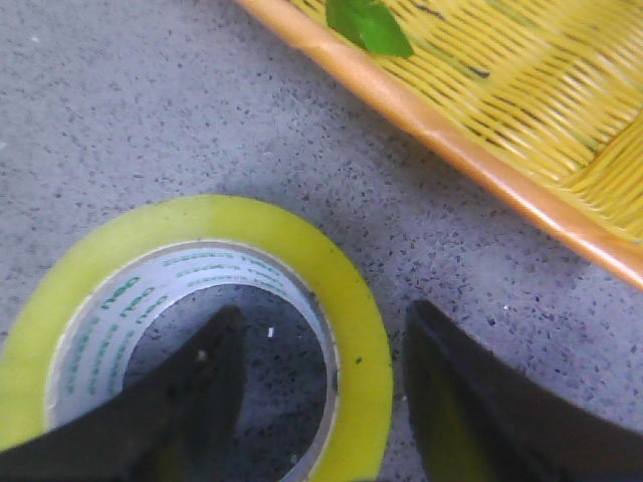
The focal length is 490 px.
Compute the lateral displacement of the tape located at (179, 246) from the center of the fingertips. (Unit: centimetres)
Should be 4.3cm left.
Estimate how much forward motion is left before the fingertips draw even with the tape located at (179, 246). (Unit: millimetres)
43mm along the approach axis.
